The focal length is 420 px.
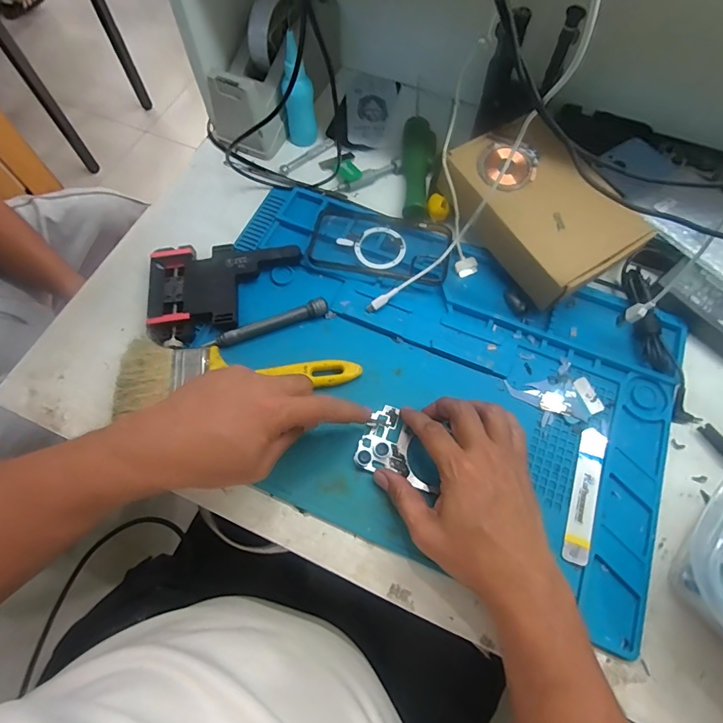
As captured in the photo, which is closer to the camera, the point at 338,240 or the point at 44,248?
the point at 338,240

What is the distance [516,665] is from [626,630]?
0.119 m

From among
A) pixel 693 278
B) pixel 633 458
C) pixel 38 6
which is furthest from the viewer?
pixel 38 6

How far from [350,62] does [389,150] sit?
0.553 feet

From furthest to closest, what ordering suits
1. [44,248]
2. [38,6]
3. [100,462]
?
[38,6] > [44,248] > [100,462]

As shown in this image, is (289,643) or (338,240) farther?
(338,240)

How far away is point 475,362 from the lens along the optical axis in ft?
1.355

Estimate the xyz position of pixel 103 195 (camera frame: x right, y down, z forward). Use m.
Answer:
(-0.463, -0.298, 0.761)

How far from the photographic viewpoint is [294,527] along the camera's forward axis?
364 millimetres

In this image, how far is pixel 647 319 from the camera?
420 mm

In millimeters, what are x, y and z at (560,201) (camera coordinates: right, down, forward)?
(200, -161, 426)

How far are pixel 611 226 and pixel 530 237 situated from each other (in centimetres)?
8.1

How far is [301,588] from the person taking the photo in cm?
55.3

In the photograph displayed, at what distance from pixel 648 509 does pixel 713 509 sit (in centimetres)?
5.6

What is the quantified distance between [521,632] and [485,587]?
0.033 meters

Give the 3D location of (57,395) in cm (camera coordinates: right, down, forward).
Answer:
(-29.2, 3.2, 40.7)

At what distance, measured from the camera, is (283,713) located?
0.892 ft

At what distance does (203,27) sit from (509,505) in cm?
56.0

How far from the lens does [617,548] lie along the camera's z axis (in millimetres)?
355

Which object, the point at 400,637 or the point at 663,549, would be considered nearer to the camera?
the point at 663,549

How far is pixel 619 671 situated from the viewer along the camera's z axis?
0.323m

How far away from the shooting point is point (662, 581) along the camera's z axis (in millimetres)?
349

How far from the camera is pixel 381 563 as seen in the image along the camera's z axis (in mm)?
353
